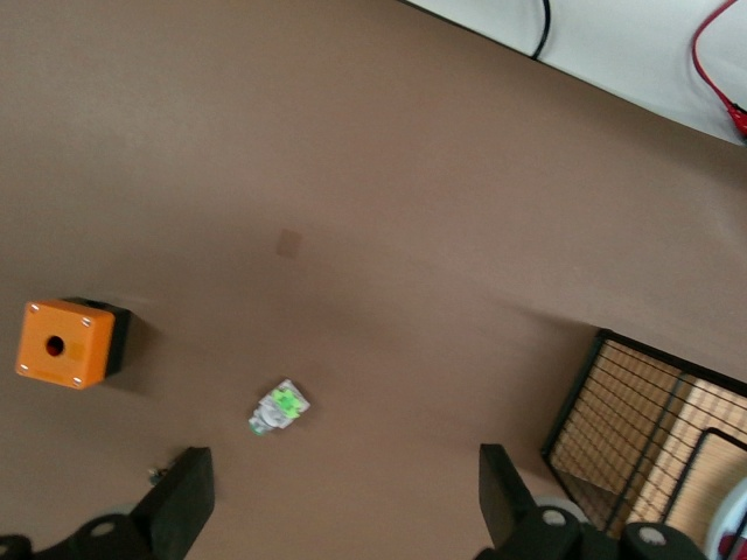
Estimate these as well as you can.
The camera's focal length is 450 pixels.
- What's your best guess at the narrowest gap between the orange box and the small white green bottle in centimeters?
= 16.0
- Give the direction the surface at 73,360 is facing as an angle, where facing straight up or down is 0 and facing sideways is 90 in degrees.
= 0
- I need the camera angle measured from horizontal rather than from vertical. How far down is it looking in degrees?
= 85
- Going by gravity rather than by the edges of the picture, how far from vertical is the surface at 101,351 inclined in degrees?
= 1
